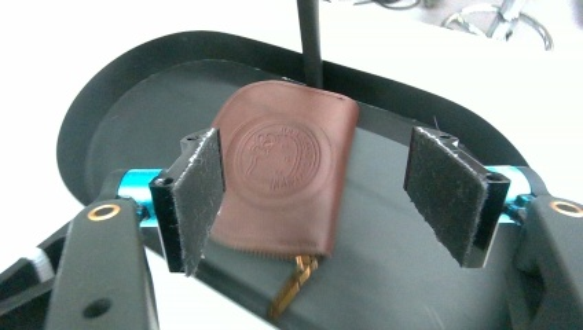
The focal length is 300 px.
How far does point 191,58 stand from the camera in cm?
23.9

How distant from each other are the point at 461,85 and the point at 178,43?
21.4 cm

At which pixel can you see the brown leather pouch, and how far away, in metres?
(289,171), 0.158 metres

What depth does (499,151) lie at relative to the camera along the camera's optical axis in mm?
160

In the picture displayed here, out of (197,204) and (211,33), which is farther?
(211,33)

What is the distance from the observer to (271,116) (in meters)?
0.175

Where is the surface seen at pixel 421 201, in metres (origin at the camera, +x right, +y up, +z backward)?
(0.047, -0.013, -0.107)

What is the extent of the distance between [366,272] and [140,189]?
0.404ft

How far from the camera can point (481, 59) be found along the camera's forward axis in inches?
9.00

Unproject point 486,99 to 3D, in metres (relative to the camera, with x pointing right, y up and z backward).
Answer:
(0.137, 0.046, -0.208)

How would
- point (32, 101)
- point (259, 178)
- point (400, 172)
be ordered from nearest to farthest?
point (259, 178), point (400, 172), point (32, 101)

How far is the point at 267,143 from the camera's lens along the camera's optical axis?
16.6 cm

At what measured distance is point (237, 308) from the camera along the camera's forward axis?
0.156 m

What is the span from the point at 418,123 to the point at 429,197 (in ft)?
0.359

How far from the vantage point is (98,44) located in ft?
0.905

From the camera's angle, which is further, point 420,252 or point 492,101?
point 492,101

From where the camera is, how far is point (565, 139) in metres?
0.185

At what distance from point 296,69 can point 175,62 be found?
103 mm
